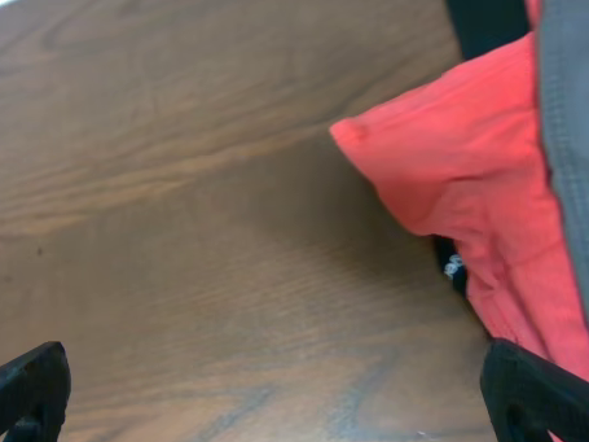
The estimated depth of the spot at pixel (136, 310) from the camera is 328 millimeters.
The estimated depth of the spot at pixel (38, 236) from the camera is 373 millimeters.
The estimated depth of the spot at pixel (583, 241) from the camera is 255 millimeters.
The estimated depth of the spot at pixel (214, 388) from the camera is 296 millimeters.
